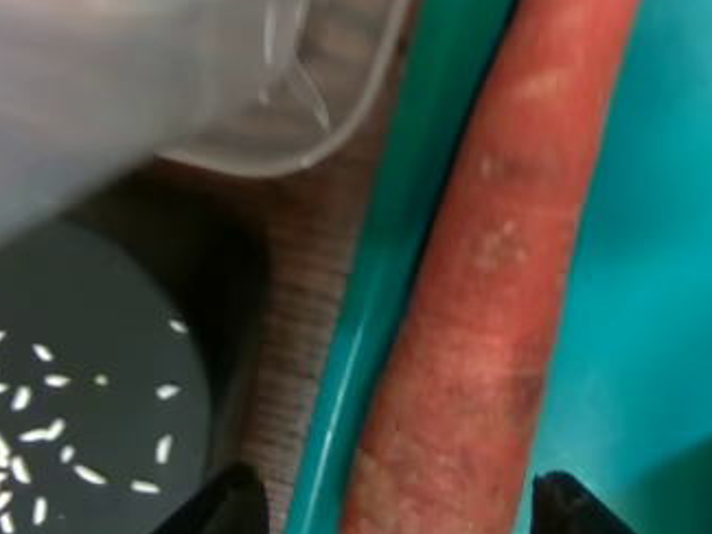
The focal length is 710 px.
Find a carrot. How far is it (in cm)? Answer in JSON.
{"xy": [454, 410], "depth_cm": 10.6}
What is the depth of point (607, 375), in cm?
12.5
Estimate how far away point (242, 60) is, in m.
0.117
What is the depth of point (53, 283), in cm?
14.1
